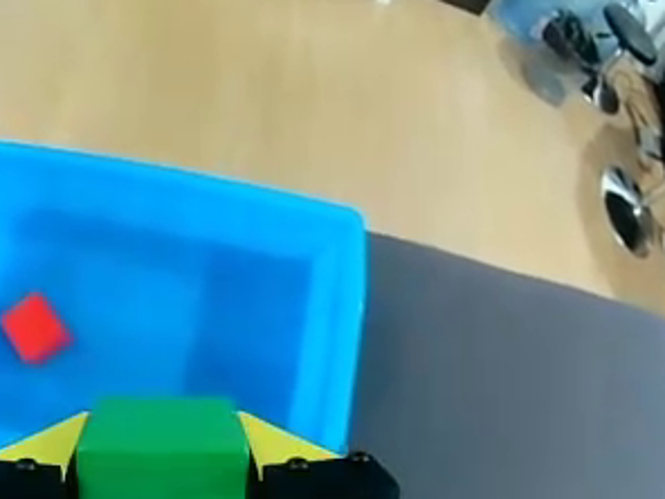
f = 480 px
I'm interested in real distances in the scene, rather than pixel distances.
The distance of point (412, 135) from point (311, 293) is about 114.0 cm.
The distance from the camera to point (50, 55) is 112.3 cm.
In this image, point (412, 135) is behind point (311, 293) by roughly 105.3 cm.
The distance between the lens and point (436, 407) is 31.6 cm.
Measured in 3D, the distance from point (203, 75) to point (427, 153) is 67.6 cm.
